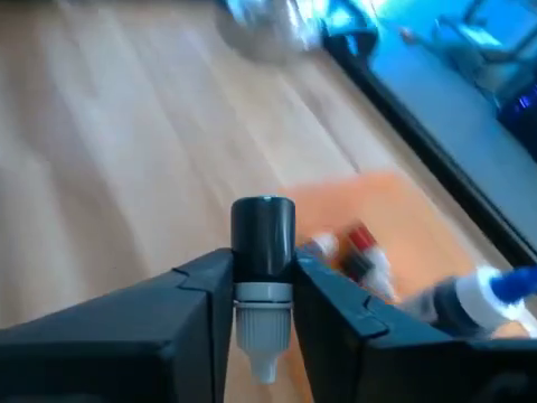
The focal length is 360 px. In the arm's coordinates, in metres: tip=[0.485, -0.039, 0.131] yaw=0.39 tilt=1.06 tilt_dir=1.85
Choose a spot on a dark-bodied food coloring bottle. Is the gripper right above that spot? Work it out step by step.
Dark-bodied food coloring bottle: at (264, 274)
Going straight down, the gripper lands at: (265, 265)
Error right in the image ≈ -0.003 m
Error up in the image ≈ -0.008 m
Image right, in the arm's axes = (cos(yaw), sin(yaw)) = (cos(0.39), sin(0.39)) = (0.925, 0.380)
Image up, in the arm's axes = (-sin(yaw), cos(yaw)) = (-0.380, 0.925)
Move = error right × image right + error up × image up = -0.003 × (0.925, 0.380) + (-0.008) × (-0.380, 0.925) = (0.000, -0.009) m
New position = tip + move = (0.485, -0.039) + (0.000, -0.009) = (0.485, -0.048) m
Length of the move = √(0.000² + (-0.009)²) = 0.009 m
Lined up (within 0.02 m)? 0.009 < 0.02, so yes
